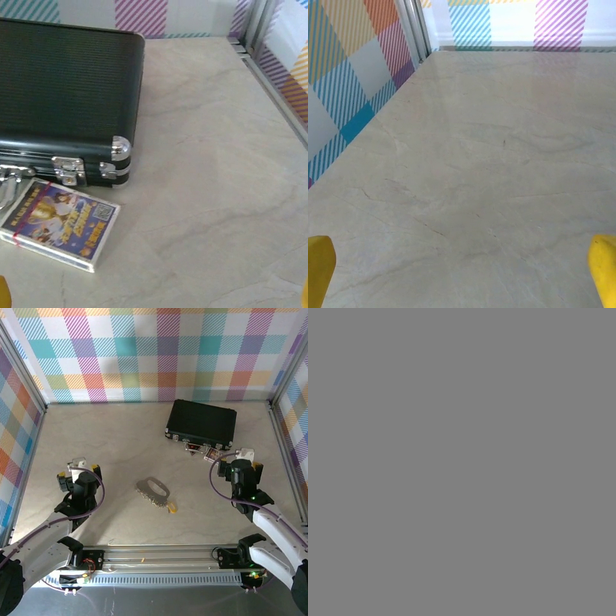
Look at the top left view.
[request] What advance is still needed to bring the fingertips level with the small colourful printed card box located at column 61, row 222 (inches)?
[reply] In the pointing direction, the distance still to close between the jaws and the small colourful printed card box located at column 61, row 222 is 5.5 inches.
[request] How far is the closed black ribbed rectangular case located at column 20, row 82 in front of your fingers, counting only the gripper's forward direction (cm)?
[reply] The approach-axis offset between the TCP and the closed black ribbed rectangular case located at column 20, row 82 is 22.8 centimetres.
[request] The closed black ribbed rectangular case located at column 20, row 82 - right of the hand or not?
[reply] nope
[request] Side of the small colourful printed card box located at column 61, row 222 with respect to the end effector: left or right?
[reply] To line up with the small colourful printed card box located at column 61, row 222, the gripper must shift left.
